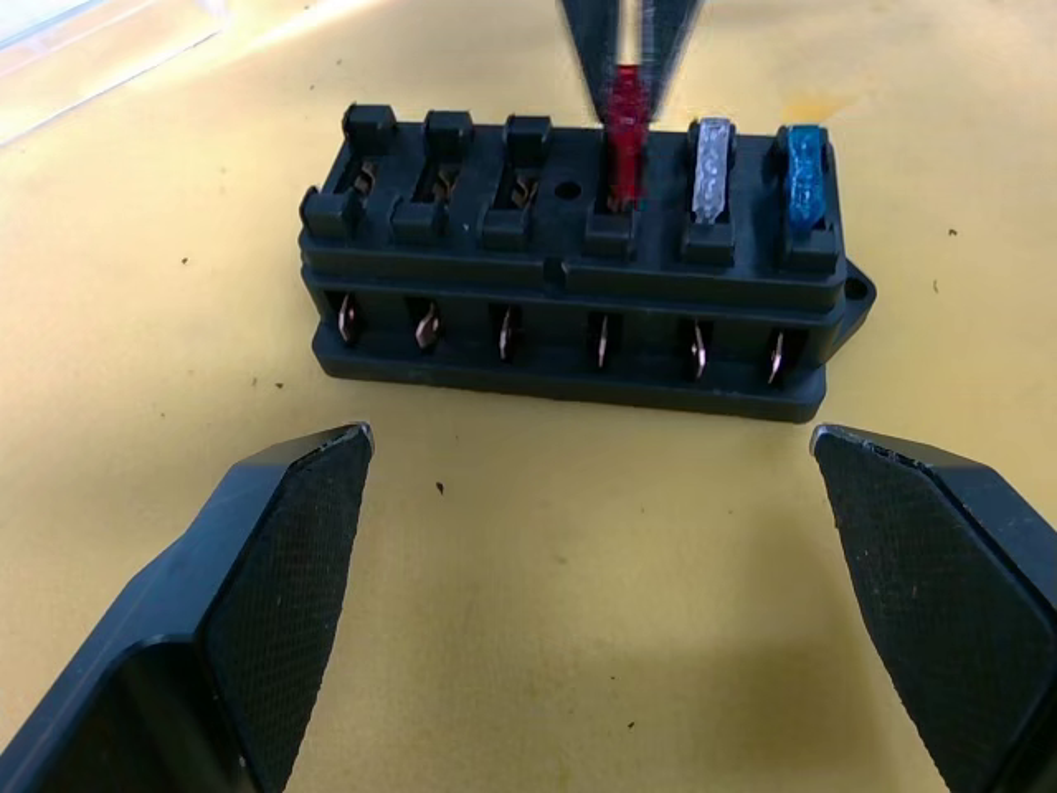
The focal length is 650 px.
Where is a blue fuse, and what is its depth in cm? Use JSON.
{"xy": [805, 185], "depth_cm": 10.2}
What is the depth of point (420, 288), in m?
0.115
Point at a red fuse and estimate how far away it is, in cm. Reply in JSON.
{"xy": [625, 114], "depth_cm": 10.4}
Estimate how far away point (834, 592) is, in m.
0.100
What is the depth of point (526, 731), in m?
0.095
